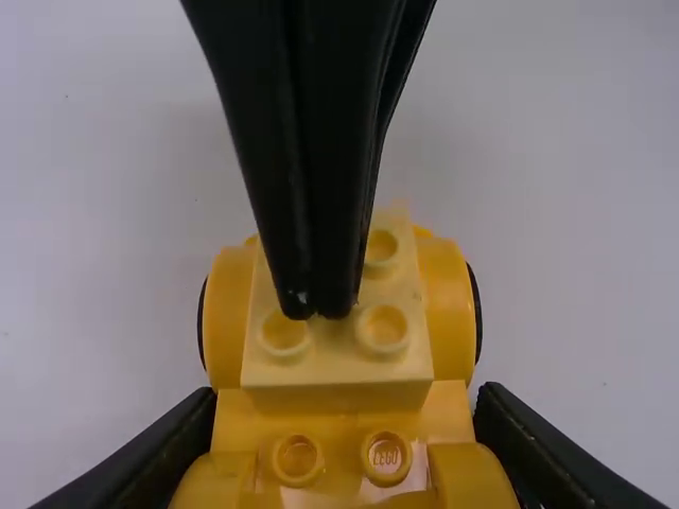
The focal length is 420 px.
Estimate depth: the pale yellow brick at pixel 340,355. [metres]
0.072 metres
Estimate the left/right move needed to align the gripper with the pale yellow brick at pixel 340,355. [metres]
left: 0.002 metres
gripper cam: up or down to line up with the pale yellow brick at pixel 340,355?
up
